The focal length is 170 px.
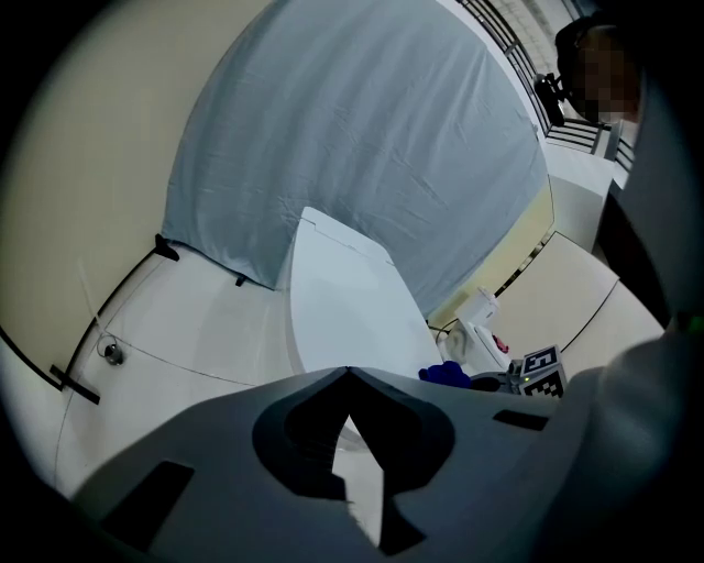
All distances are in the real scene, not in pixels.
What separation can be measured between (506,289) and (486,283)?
51.5 cm

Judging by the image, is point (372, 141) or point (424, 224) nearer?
point (372, 141)

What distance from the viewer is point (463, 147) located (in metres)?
0.616

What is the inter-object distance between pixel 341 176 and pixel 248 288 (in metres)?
0.721

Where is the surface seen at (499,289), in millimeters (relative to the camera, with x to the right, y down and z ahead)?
(1819, 148, 1663)

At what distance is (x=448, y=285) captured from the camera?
116.9cm

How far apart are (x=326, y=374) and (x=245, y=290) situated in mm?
872

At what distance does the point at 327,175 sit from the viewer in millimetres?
635

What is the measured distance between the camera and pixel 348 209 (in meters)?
0.731

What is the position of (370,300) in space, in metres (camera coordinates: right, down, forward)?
(0.040, 0.054, 0.387)

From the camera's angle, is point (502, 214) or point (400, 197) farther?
point (502, 214)

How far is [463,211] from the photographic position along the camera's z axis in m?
0.824

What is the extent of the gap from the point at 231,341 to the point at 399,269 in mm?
939

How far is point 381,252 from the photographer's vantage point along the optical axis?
728mm

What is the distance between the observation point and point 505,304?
166.2 cm

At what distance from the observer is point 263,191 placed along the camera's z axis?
62.2cm

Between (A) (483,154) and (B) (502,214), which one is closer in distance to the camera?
(A) (483,154)
